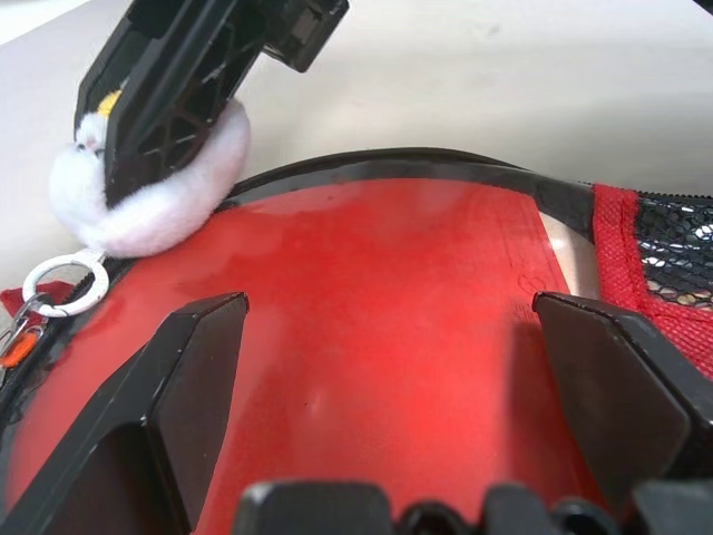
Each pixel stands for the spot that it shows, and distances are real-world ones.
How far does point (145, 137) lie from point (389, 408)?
9.7 cm

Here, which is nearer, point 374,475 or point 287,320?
point 374,475

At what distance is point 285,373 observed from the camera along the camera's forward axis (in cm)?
11.0

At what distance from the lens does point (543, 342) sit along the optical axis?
10.2 centimetres

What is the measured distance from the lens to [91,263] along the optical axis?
141mm

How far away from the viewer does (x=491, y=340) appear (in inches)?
4.18

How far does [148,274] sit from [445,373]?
101mm

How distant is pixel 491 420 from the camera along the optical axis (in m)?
0.093

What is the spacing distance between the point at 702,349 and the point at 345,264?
0.086m

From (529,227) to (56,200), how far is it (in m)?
0.142

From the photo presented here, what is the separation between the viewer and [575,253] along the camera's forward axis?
12.2cm

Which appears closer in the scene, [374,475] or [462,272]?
[374,475]

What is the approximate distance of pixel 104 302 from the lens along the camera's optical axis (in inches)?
5.44

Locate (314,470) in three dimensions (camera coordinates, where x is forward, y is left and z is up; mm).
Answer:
(94, 9, -43)

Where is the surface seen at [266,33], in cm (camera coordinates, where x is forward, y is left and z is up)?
(13.0, 2.7, 7.2)

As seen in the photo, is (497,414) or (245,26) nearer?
(497,414)

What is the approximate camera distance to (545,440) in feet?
0.292
